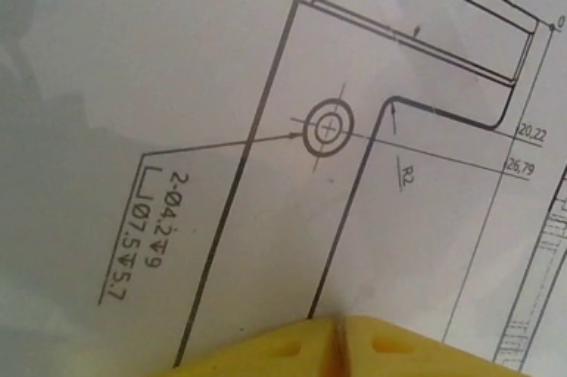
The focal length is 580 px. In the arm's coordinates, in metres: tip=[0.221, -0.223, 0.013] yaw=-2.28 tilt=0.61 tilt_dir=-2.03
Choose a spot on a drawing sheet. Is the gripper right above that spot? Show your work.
Drawing sheet: pixel (217, 25)
Where the gripper would land: (329, 342)
Gap right in the picture ≈ -0.016 m
Gap up in the picture ≈ 0.052 m
Picture right, in the arm's axes = (cos(yaw), sin(yaw)) = (cos(-2.28), sin(-2.28)) = (-0.651, -0.759)
Picture up, in the arm's axes = (-sin(yaw), cos(yaw)) = (0.759, -0.651)
Move = gap right · picture right + gap up · picture up = -0.016 · (-0.651, -0.759) + 0.052 · (0.759, -0.651) = (0.050, -0.022) m
Goal = tip + move = (0.221, -0.223) + (0.050, -0.022) = (0.271, -0.245) m
Distance to move = √(0.050² + (-0.022)²) = 0.055 m
Lined up (within 0.02 m)? 0.055 ≥ 0.02, so no
